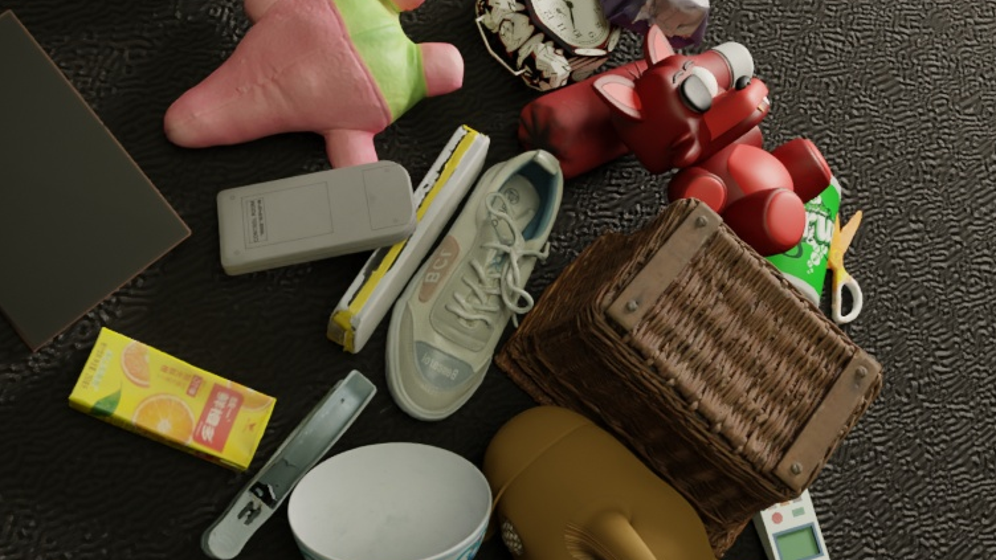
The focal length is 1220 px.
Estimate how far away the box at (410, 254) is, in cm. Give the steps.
Edges: (481, 134), (337, 344)
Actual size parallel to the image plane ≈ 20.3 cm
Size in pixels = √((481 - 337)² + (344 - 134)²) = 255 px
Depth = focal length × actual size / size in pixels = 1220 × 20.3 / 255 = 97.1 cm
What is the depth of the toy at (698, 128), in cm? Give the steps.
Edges: (645, 38), (805, 226)
Actual size parallel to the image plane ≈ 20.0 cm
Size in pixels = √((805 - 645)² + (226 - 38)²) = 247 px
Depth = focal length × actual size / size in pixels = 1220 × 20.0 / 247 = 98.8 cm
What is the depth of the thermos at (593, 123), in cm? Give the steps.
Edges: (551, 153), (737, 42)
Actual size parallel to the image plane ≈ 19.1 cm
Size in pixels = √((737 - 551)² + (153 - 42)²) = 217 px
Depth = focal length × actual size / size in pixels = 1220 × 19.1 / 217 = 107.4 cm
